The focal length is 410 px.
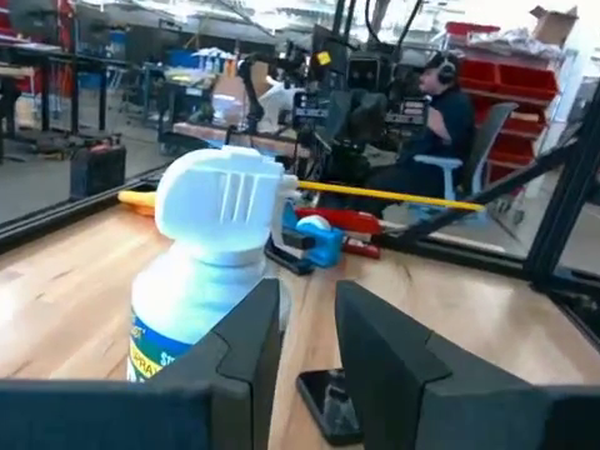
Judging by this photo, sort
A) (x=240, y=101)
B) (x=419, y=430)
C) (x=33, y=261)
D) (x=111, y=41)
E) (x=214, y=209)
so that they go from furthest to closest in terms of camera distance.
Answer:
1. (x=111, y=41)
2. (x=240, y=101)
3. (x=33, y=261)
4. (x=214, y=209)
5. (x=419, y=430)

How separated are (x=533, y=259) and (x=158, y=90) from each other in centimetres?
470.8

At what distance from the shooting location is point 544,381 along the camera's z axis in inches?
17.38

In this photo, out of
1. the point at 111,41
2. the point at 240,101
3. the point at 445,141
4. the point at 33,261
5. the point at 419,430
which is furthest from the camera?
the point at 111,41

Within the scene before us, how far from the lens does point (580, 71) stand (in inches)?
137.82

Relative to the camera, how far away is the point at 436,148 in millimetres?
2128

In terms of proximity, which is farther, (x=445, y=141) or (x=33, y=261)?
(x=445, y=141)

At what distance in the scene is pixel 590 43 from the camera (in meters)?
3.610

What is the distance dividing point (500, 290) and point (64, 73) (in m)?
4.949

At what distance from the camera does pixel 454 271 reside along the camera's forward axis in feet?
2.276

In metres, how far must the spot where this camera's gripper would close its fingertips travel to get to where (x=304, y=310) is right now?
0.385

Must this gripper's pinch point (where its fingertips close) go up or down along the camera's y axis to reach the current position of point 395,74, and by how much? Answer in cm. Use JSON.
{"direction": "up", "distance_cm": 22.9}

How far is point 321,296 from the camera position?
1.725ft

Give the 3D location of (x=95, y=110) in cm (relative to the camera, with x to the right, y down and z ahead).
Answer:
(-239.0, -134.0, 455.1)

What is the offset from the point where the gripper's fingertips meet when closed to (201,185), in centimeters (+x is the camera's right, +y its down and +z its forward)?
(-3.6, -3.4, 3.2)

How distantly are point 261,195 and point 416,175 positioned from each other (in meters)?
2.186

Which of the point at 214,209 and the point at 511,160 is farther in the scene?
the point at 511,160

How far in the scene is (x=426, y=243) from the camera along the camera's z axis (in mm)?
736

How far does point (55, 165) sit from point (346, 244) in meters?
3.907

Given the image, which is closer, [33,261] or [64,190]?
[33,261]

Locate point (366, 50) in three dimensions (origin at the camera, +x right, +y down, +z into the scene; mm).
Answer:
(93, -246, 581)

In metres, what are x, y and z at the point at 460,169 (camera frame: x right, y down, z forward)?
(0.819, -0.285, 2.145)

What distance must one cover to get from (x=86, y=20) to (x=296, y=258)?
4.931 metres

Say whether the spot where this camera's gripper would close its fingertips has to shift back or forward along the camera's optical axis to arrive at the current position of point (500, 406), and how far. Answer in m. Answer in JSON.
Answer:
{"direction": "back", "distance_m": 0.062}

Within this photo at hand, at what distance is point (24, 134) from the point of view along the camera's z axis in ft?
13.188

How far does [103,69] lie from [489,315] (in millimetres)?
5001

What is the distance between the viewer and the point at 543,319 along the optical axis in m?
0.585
